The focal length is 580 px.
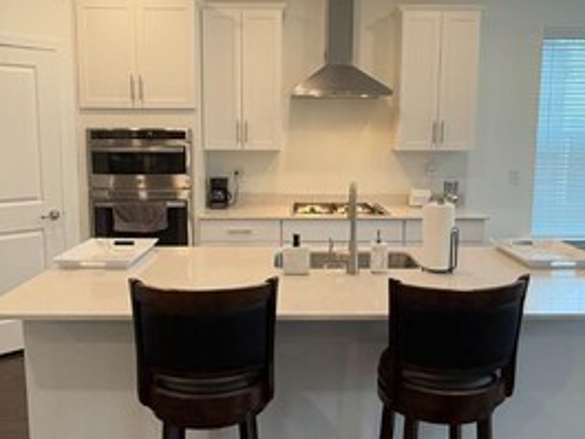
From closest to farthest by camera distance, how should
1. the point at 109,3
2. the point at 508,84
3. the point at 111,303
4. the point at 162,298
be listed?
the point at 162,298 < the point at 111,303 < the point at 109,3 < the point at 508,84

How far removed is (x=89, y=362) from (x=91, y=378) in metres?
0.07

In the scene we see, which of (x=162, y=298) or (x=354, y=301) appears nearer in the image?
(x=162, y=298)

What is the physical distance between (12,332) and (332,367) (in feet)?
8.55

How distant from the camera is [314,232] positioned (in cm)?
424

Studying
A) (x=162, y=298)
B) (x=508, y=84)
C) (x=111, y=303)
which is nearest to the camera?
(x=162, y=298)

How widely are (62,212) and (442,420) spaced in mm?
3085

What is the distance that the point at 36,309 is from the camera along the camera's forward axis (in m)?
2.00

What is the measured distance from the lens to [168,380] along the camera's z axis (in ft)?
6.05

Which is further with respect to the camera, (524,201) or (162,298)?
(524,201)

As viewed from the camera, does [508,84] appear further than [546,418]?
Yes

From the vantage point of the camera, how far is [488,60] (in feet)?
15.5

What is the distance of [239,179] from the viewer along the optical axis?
481 cm

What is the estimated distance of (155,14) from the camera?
13.3 ft

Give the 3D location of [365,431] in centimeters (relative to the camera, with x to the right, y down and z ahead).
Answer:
(31, 88, 241)

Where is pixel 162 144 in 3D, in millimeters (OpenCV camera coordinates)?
(-915, -535, 4080)

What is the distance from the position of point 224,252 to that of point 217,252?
4 cm

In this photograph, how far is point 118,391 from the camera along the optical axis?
2332mm

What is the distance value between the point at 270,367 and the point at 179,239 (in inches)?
92.9

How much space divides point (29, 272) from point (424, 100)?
313cm

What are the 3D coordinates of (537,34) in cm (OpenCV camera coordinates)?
(203, -154, 470)

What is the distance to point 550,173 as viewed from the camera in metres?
4.92

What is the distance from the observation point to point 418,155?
15.8 ft
